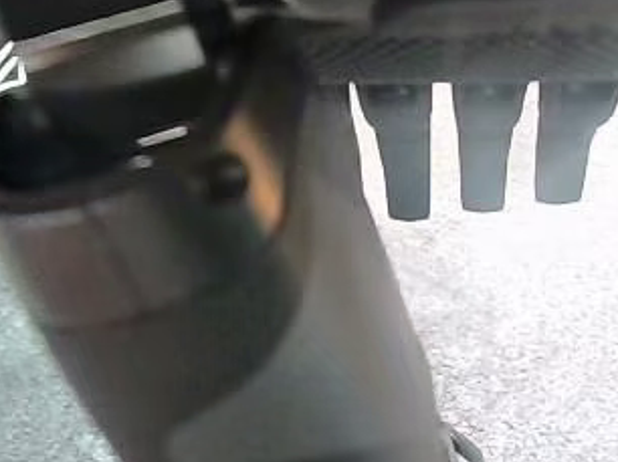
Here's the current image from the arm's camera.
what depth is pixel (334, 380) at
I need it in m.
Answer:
I'd estimate 0.064 m.
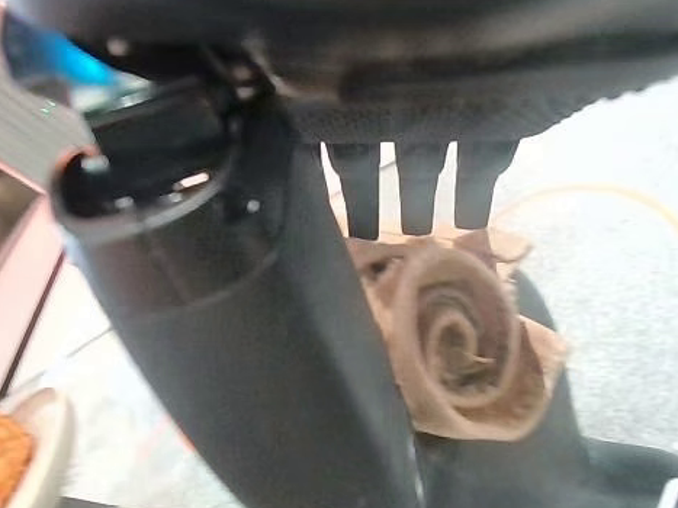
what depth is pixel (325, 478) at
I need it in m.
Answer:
I'd estimate 0.076 m.
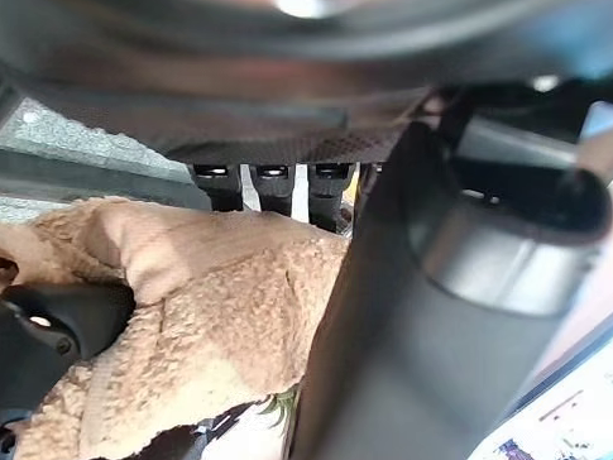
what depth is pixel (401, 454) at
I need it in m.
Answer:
I'd estimate 0.066 m.
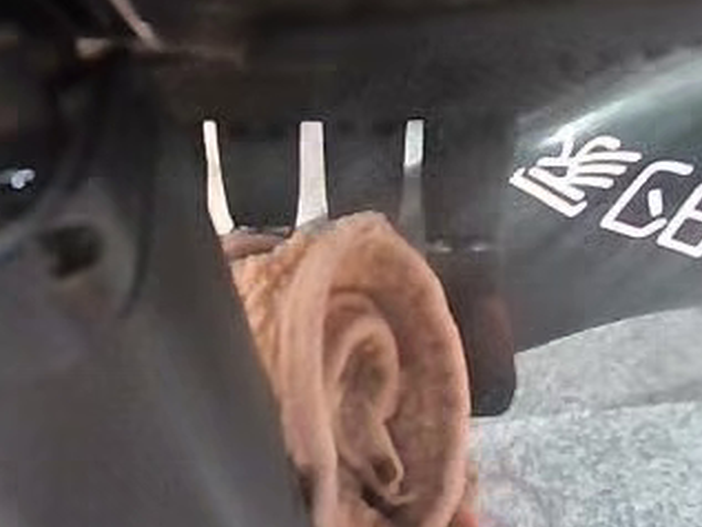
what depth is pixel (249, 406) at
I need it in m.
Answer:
I'd estimate 0.070 m.
